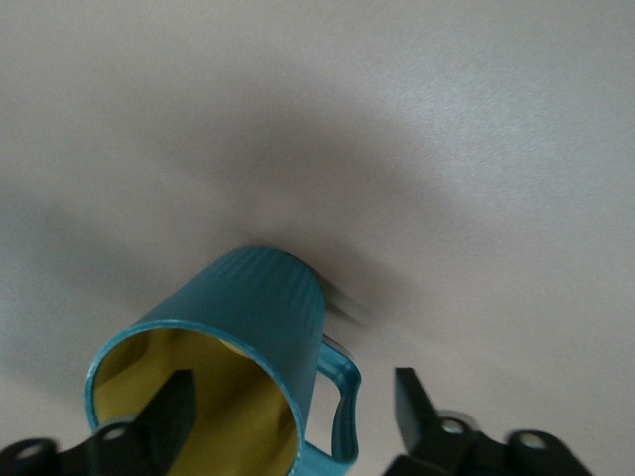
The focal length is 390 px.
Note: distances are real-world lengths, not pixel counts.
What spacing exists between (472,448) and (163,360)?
0.461ft

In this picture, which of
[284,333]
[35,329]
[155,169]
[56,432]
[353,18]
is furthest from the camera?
[56,432]

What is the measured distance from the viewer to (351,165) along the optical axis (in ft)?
0.634

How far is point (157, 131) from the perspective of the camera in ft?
0.664

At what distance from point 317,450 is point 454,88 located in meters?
0.171

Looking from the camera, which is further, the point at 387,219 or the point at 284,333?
the point at 387,219

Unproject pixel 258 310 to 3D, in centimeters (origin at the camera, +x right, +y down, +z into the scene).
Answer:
(-2.3, 2.7, 14.6)

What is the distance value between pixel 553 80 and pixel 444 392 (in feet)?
0.561

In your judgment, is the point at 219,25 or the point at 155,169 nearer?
the point at 219,25

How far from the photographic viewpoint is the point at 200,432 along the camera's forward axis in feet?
0.563

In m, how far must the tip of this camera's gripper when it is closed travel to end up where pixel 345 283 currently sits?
0.065

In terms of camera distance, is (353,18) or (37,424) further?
(37,424)

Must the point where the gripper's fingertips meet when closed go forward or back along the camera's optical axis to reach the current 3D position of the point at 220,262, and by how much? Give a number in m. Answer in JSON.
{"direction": "forward", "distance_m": 0.027}

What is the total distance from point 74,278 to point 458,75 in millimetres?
244

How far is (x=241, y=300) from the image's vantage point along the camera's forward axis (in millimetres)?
146

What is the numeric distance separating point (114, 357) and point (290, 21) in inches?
6.46

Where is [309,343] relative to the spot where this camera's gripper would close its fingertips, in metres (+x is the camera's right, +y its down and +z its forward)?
(0.006, -0.016, -0.003)

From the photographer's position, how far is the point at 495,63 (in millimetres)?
172

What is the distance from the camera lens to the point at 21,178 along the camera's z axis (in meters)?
0.221

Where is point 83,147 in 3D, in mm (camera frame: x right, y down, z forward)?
(-131, -51, 210)

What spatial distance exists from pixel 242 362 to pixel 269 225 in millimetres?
81

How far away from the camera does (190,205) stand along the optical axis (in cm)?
21.1

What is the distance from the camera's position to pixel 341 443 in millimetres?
164

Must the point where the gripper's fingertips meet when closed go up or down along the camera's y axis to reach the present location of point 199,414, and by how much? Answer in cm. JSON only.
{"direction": "down", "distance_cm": 2.3}

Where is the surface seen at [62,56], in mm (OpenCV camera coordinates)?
(-134, -96, 198)

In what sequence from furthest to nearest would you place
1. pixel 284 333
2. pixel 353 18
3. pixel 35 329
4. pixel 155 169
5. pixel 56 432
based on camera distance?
pixel 56 432 > pixel 35 329 > pixel 155 169 > pixel 353 18 > pixel 284 333

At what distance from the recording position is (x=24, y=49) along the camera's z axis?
0.200 meters
